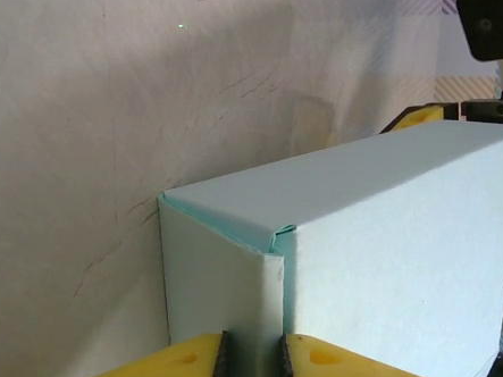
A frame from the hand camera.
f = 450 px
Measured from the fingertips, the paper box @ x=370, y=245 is 3.6 centimeters away.
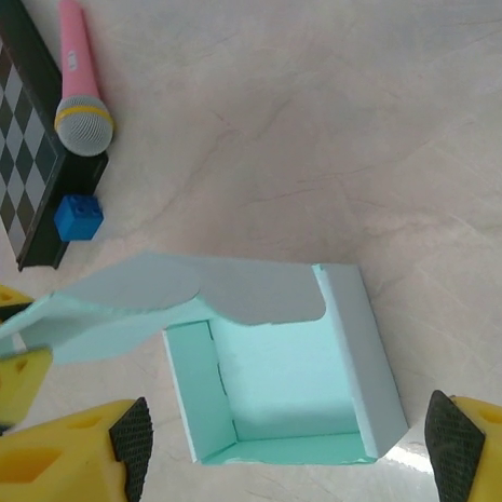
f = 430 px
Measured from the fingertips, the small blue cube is 40.3 centimeters away.
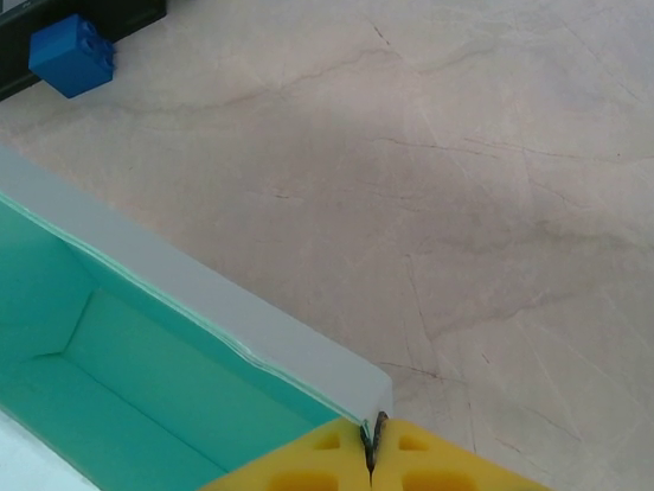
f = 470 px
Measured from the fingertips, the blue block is 33.8 centimeters away.
